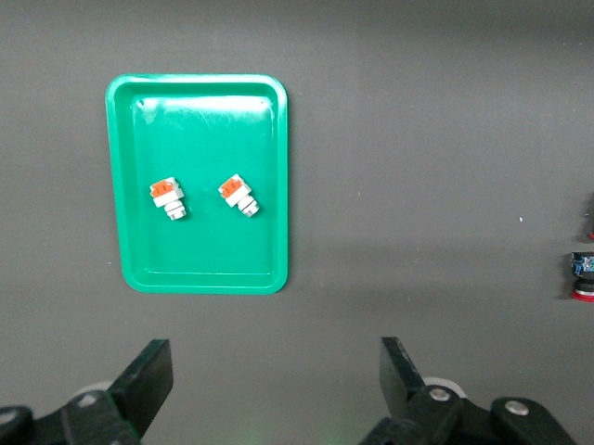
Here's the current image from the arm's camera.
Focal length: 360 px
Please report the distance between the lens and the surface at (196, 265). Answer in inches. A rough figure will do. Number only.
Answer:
23
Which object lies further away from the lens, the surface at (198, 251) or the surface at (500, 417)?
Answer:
surface at (198, 251)
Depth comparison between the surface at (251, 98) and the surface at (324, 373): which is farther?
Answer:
surface at (324, 373)
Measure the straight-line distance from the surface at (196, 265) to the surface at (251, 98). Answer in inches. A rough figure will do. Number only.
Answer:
11
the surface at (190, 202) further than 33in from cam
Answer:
no
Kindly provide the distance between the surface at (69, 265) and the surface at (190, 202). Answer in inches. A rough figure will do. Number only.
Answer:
9
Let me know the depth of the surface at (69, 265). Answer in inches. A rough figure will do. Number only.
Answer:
24
